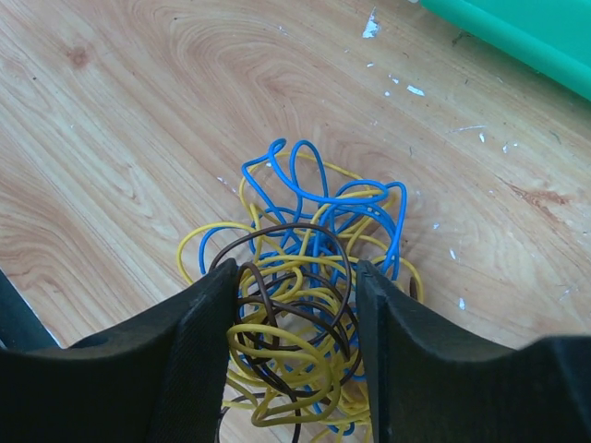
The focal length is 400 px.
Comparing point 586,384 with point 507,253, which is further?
point 507,253

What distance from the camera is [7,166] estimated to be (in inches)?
9.38

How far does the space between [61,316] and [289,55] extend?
0.18 m

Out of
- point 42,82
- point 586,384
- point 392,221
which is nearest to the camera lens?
point 586,384

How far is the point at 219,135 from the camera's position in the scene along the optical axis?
208 mm

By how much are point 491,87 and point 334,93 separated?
73mm

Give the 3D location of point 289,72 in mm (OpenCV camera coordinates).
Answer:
(-3, -77, 205)

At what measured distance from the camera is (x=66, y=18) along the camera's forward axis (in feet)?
0.82

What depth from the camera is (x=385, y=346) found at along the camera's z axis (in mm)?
87

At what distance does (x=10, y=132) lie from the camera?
0.797ft

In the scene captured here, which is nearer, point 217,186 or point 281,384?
point 281,384

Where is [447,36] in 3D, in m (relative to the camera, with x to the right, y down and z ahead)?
(0.074, -0.090, 0.188)

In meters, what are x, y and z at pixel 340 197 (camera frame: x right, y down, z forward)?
(0.020, -0.011, 0.179)

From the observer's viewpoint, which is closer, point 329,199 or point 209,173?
point 329,199

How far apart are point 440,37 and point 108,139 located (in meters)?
0.18

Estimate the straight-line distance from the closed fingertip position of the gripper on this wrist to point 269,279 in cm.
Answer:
3.3

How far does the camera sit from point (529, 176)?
0.545 ft

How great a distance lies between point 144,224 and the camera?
0.21m

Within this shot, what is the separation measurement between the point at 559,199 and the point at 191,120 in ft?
0.59

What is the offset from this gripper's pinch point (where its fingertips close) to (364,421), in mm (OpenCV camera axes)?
(27, 63, 11)

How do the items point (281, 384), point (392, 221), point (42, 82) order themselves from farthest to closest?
point (42, 82), point (392, 221), point (281, 384)

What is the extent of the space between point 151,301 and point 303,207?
8.8 centimetres

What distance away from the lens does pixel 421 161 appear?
0.18 metres

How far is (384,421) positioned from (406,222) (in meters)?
0.10

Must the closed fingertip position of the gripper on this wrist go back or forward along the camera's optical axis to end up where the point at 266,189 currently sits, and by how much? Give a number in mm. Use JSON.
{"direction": "forward", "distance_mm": 46}

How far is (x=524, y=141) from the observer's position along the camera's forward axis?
169 millimetres

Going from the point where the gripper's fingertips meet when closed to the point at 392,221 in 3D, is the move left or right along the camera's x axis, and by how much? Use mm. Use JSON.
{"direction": "right", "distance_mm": 41}
